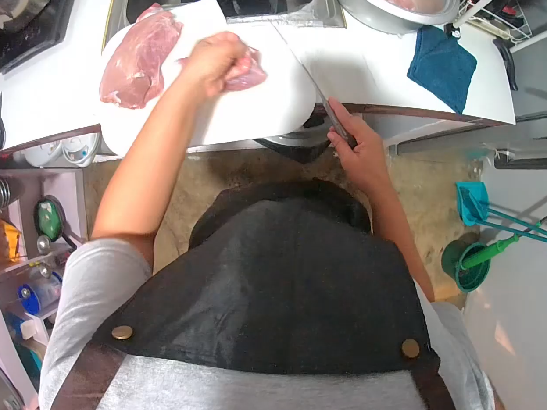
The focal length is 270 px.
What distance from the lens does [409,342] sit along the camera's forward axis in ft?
0.515

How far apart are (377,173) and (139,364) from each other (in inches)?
12.88

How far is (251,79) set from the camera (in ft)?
1.112

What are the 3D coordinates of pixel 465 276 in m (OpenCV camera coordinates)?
(1.075, 0.392, 1.175)

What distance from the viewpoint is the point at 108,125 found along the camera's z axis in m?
0.409

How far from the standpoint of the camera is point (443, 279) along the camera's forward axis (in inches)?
53.56

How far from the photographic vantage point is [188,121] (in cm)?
29.4

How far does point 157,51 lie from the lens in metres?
0.353

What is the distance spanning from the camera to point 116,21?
0.381m

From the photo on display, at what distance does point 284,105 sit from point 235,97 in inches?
3.00

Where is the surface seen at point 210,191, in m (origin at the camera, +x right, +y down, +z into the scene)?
(-0.311, -0.065, 1.298)

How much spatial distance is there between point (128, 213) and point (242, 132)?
0.695 ft

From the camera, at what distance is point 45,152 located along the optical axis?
83.6cm

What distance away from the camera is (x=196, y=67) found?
0.879 ft

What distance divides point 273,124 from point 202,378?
1.162ft

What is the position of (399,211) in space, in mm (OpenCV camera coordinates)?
(166, 8, 325)
